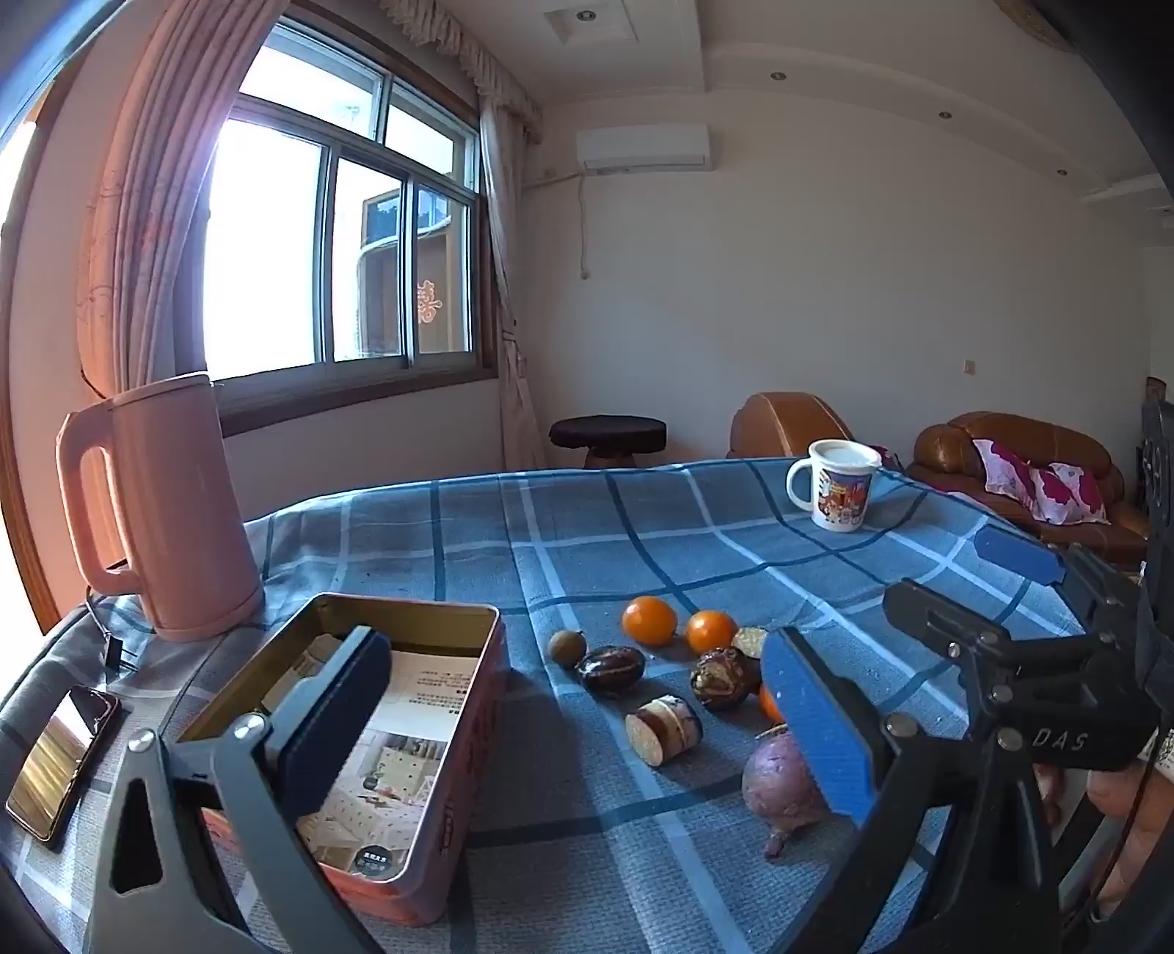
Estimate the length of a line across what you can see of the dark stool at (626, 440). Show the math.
Real size ~ 55.2 cm
Opposite edges: (553, 443), (666, 439)
Size in the image = sqrt((666 - 553)**2 + (443 - 439)**2) = 113 px
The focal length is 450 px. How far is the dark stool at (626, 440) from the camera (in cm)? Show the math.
Depth = focal length * real size / size in the image = 450 * 55.2 / 113 = 219.8 cm
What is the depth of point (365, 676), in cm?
9.5
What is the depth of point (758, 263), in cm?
212.3
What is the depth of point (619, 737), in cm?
22.9
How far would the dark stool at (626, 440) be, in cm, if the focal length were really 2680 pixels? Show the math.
Depth = focal length * real size / size in the image = 2680 * 55.2 / 113 = 1309.2 cm
